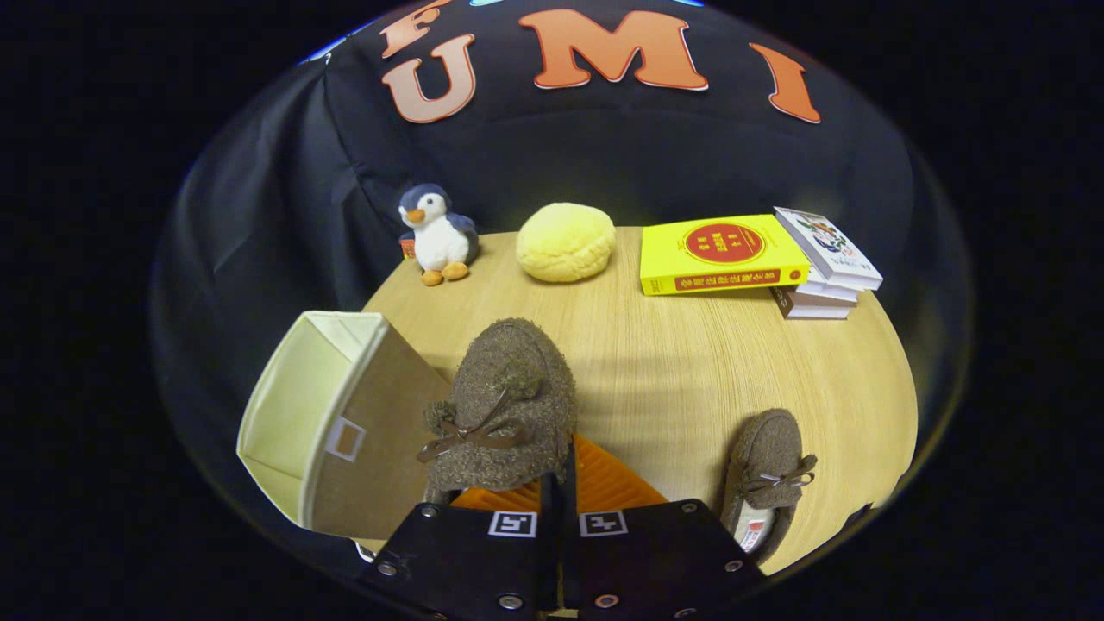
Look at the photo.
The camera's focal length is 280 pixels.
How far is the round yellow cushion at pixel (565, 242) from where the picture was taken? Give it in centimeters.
42.0 centimeters
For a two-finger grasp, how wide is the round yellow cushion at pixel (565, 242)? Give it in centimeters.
16.4 centimeters
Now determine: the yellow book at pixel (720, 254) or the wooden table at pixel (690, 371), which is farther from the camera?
The yellow book
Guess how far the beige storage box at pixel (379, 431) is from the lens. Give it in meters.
0.204 meters
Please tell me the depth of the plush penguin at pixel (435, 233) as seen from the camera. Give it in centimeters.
50.1 centimeters
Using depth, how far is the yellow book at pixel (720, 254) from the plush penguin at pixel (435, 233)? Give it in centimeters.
51.9 centimeters
